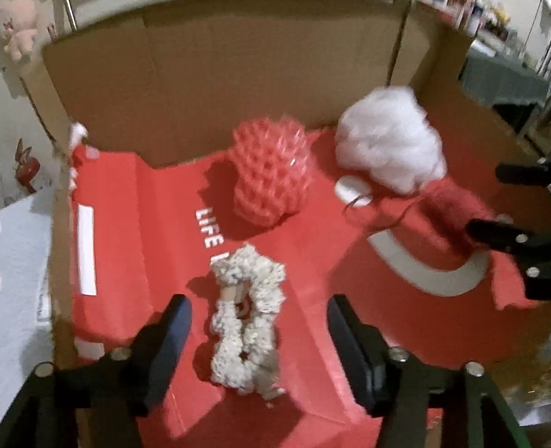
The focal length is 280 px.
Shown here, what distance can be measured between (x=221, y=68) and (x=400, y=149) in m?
0.142

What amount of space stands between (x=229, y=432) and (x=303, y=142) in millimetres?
181

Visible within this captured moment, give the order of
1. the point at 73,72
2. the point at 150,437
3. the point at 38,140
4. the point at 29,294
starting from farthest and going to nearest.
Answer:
the point at 38,140, the point at 29,294, the point at 73,72, the point at 150,437

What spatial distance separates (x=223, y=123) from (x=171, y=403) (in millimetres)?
200

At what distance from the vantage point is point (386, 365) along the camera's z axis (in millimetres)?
74

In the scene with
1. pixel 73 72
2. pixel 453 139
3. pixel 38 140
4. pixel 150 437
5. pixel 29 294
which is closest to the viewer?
pixel 150 437

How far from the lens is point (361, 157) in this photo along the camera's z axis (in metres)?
0.204

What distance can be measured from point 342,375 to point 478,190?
22.7cm

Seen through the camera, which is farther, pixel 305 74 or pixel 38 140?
pixel 38 140

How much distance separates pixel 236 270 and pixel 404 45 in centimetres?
24.8

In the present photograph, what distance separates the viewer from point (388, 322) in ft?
0.531

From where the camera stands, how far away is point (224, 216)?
0.200 m

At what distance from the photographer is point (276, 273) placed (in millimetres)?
145

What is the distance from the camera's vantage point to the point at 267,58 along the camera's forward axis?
0.180 m

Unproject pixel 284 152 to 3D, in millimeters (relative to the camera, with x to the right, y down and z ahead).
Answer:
(6, -44, 169)

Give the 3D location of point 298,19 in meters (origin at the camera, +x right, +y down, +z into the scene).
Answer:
(0.019, -0.146, 0.161)

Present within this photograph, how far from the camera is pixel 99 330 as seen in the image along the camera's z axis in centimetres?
11.6

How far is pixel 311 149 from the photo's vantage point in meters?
0.246

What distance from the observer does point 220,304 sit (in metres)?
0.148

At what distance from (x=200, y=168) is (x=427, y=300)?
0.205 m

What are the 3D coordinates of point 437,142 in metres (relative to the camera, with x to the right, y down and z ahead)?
(0.134, -0.067, 0.196)

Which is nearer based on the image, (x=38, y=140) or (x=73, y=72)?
(x=73, y=72)

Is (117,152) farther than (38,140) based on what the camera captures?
No
